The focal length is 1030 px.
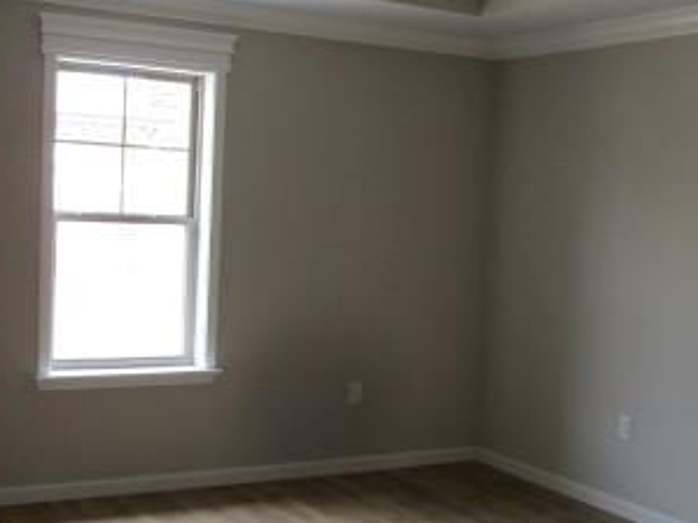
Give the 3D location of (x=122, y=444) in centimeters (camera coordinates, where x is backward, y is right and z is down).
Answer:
(-486, -108, 88)

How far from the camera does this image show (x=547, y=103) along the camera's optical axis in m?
5.49

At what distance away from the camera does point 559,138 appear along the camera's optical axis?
5414mm

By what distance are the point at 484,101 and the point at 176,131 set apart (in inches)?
71.9

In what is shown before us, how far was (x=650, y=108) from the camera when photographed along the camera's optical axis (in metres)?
4.88

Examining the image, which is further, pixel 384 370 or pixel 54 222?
pixel 384 370

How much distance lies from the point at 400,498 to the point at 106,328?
167 centimetres

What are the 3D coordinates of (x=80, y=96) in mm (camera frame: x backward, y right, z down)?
(-4726, -1244, -760)

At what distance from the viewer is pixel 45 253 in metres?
4.61

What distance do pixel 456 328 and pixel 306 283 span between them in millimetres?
998

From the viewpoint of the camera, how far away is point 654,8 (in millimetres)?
4647

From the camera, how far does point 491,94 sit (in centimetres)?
585

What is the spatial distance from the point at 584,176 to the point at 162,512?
2.64m

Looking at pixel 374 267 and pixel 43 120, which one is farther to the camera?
pixel 374 267

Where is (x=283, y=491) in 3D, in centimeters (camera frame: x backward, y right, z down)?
(-509, -33, 114)

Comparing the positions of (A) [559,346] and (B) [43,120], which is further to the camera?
(A) [559,346]

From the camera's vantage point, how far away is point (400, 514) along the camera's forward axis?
4828 mm

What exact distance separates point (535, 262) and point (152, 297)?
2.04 m

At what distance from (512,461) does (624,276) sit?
1.29 metres

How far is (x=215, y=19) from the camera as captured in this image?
4946 millimetres

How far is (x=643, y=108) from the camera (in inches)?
194
